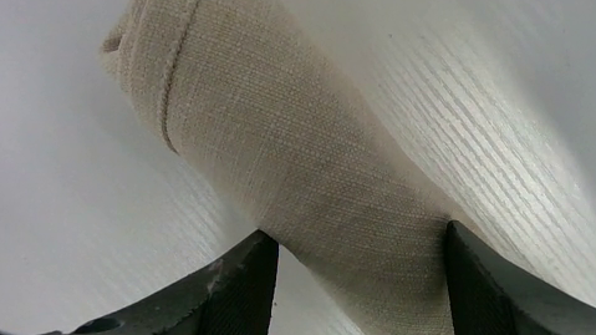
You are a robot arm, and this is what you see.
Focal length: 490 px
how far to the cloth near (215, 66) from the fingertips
62 mm.
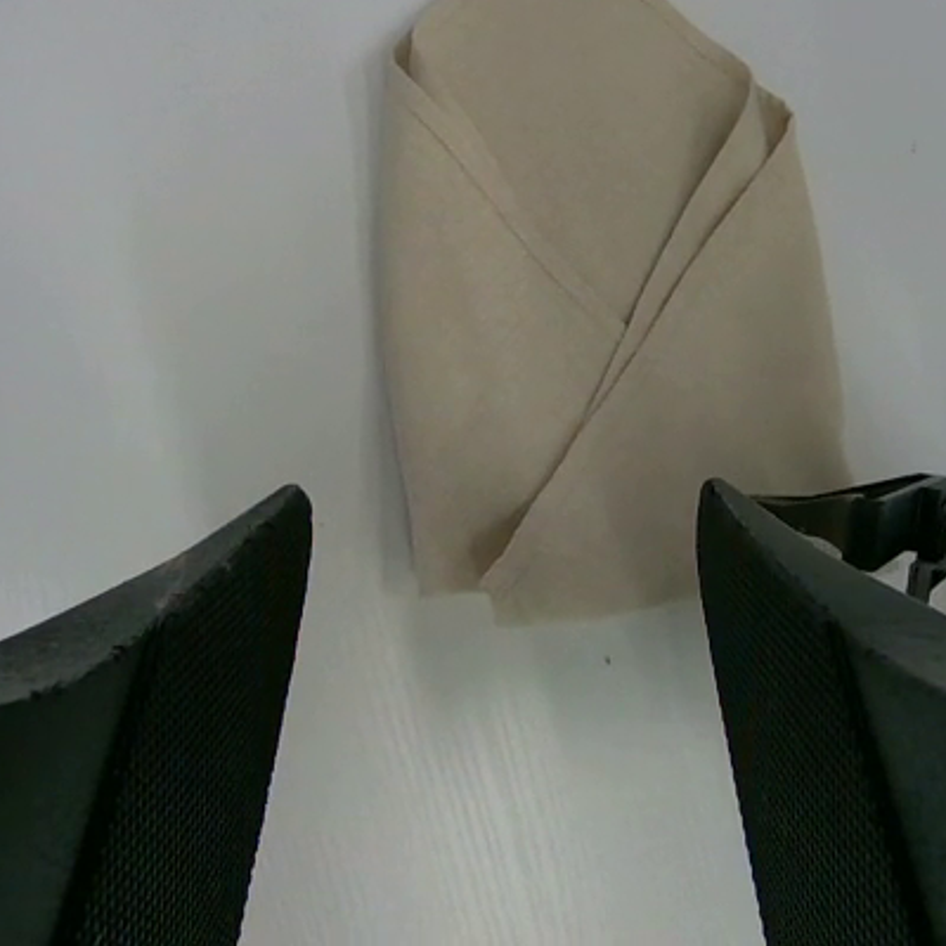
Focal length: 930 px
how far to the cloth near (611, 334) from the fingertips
288 mm.
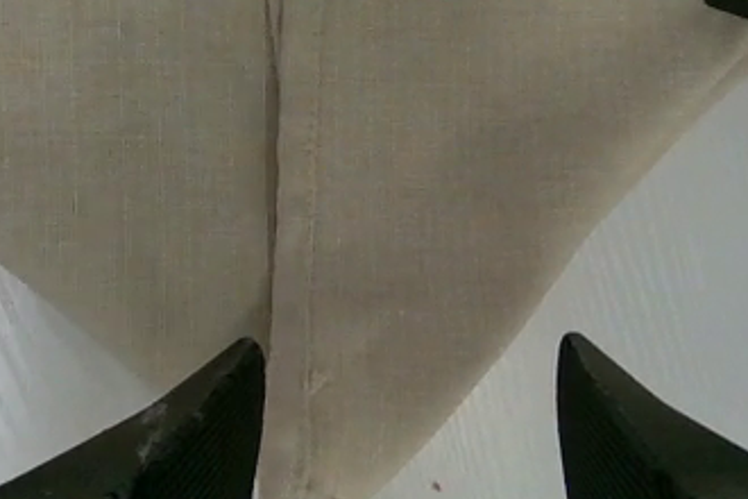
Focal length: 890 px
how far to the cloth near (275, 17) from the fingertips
108 mm.
